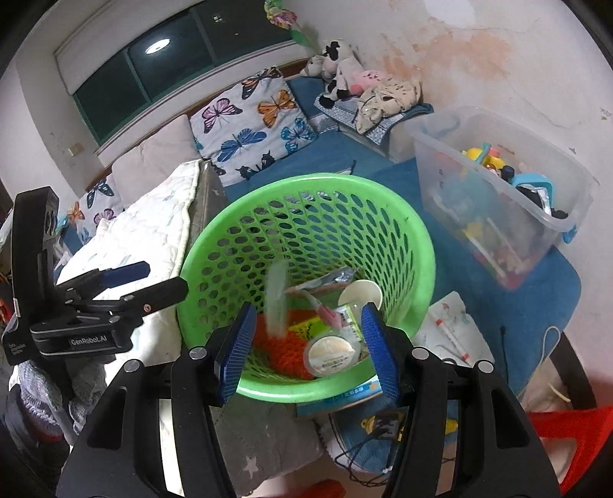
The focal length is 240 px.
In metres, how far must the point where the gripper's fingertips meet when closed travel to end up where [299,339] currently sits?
0.19

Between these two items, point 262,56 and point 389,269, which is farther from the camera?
point 262,56

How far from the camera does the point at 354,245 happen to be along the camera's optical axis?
358mm

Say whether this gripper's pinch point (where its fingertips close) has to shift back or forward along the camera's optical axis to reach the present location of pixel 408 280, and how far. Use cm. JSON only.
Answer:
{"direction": "forward", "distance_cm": 9.5}

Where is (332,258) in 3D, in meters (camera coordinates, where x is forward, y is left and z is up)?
(0.404, -0.042, -0.020)

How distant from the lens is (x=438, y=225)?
55.6 cm

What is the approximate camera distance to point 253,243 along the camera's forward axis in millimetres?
344

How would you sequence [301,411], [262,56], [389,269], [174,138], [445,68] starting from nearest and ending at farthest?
[389,269], [301,411], [445,68], [174,138], [262,56]

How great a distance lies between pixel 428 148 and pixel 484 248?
0.25 metres

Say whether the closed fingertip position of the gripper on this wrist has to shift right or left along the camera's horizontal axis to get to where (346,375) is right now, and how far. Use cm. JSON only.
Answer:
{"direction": "right", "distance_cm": 2.6}

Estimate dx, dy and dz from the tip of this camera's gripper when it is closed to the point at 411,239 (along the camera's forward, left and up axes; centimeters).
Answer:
(9.0, -10.1, 4.4)

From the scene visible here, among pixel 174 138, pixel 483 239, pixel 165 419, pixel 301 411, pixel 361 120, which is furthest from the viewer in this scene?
pixel 174 138

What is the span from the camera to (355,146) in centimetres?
99.2

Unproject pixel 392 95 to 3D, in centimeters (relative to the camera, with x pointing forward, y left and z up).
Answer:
(68.7, -30.2, 54.5)

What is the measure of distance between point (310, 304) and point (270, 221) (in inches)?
5.24

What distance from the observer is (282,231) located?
1.178ft

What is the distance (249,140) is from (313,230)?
2.989 ft

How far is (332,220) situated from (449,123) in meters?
0.51

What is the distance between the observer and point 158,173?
1024 mm

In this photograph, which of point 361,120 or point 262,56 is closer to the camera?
point 361,120

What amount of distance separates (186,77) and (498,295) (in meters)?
2.36

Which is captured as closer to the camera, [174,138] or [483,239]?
[483,239]

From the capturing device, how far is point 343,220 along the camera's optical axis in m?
0.33

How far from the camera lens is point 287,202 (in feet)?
1.08

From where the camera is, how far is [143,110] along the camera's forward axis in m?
1.40

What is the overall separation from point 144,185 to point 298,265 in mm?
1134

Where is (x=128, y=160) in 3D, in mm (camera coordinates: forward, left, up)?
(985, 1016, 492)
